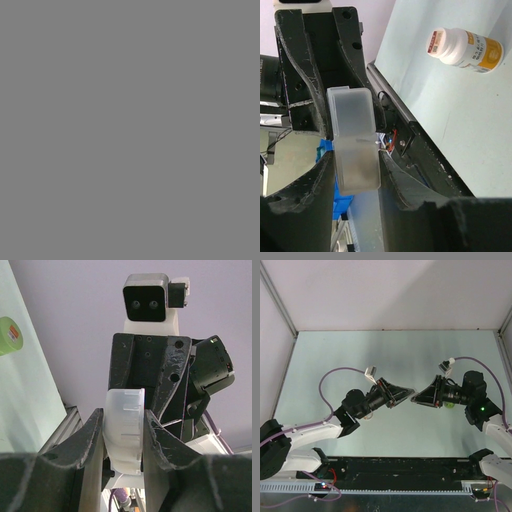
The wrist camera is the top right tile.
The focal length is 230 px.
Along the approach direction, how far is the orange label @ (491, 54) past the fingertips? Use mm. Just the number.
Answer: 199
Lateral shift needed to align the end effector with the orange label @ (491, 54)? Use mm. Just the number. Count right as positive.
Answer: +188
